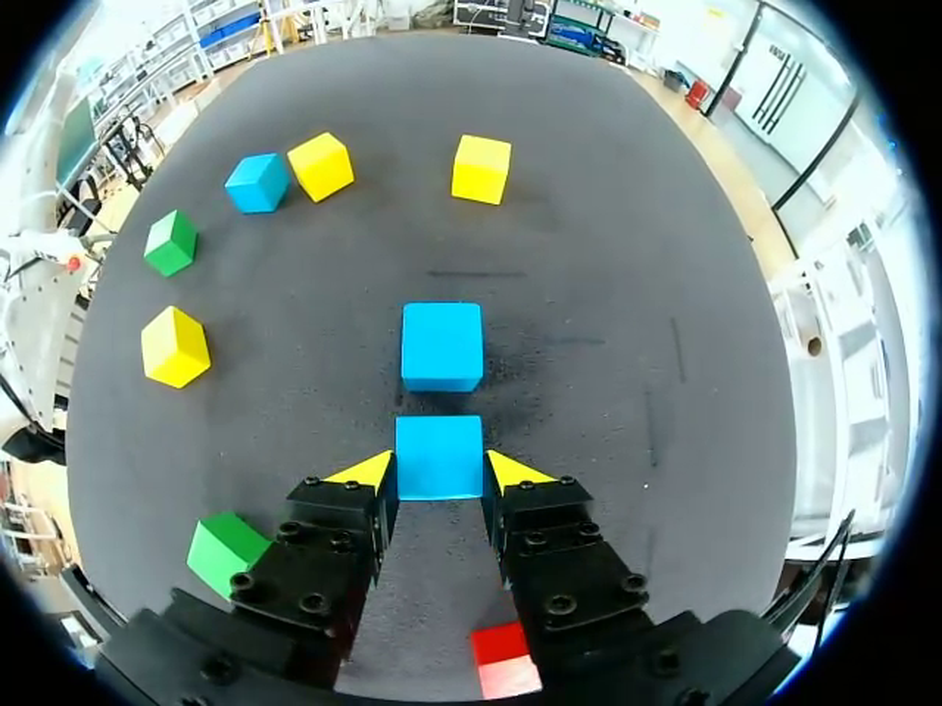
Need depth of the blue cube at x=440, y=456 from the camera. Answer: 102 millimeters.
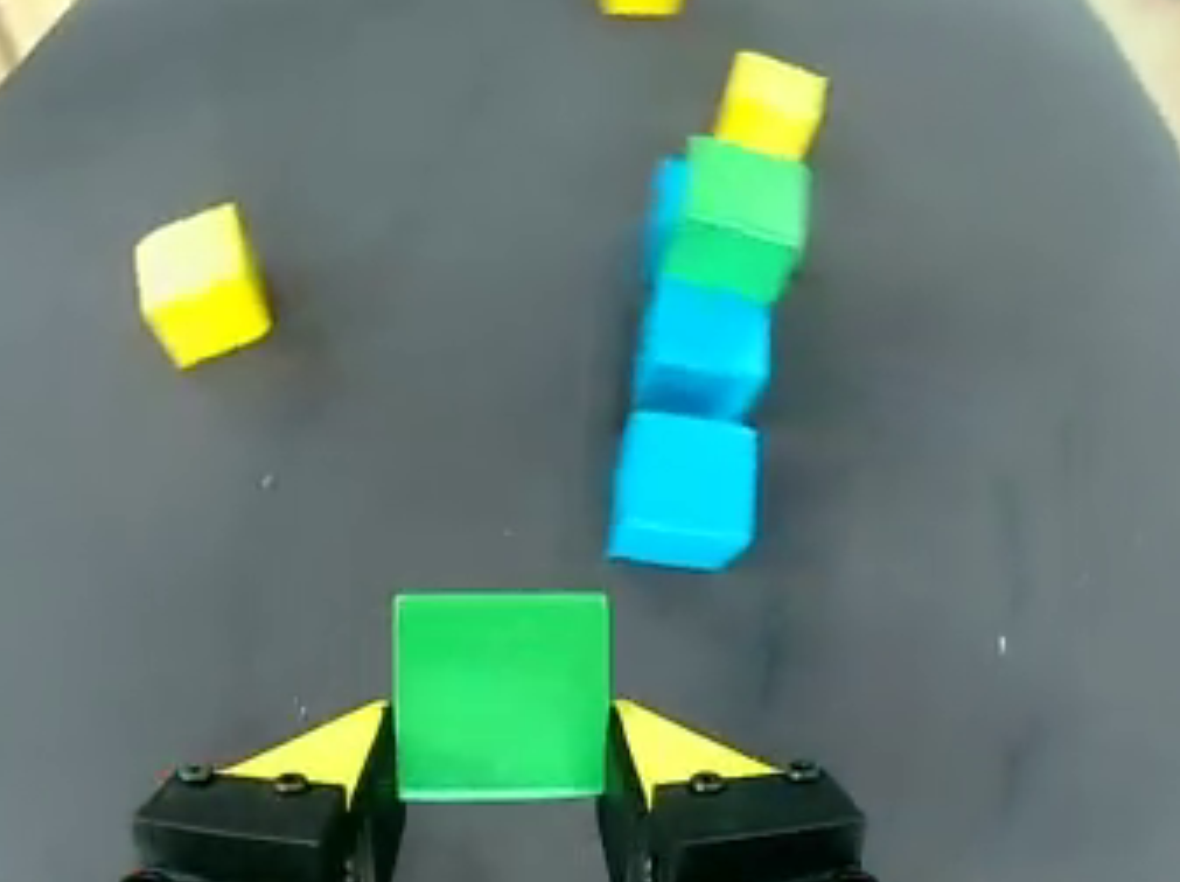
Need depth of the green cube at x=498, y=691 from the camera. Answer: 98 millimeters.
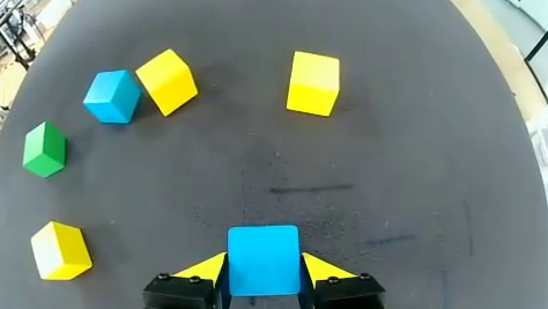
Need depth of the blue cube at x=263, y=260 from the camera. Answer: 97 millimeters.
